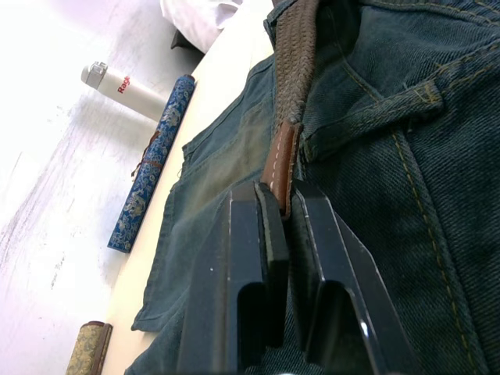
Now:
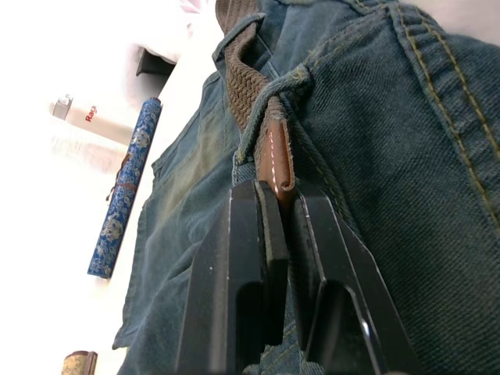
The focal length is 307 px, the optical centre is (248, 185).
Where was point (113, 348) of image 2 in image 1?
[132, 329]
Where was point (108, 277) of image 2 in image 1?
[128, 252]
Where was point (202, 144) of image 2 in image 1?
[245, 137]
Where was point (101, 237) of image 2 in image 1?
[124, 213]
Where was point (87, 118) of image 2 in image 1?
[119, 89]
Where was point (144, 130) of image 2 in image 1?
[176, 107]
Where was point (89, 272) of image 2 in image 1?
[109, 245]
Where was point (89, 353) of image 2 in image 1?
[105, 325]
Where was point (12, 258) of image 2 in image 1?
[38, 222]
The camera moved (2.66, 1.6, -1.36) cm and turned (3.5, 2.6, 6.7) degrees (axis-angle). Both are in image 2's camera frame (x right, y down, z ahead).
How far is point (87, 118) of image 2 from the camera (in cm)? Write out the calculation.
In image 1: (119, 89)
Lens distortion: small
Corrected for the turn = (119, 89) rotated by (-3.5, -2.6, -6.7) degrees = (95, 124)
Disparity in x = 95 - 87 = 8 px, too small to triangulate
Depth by eye ≈ 69.1 cm
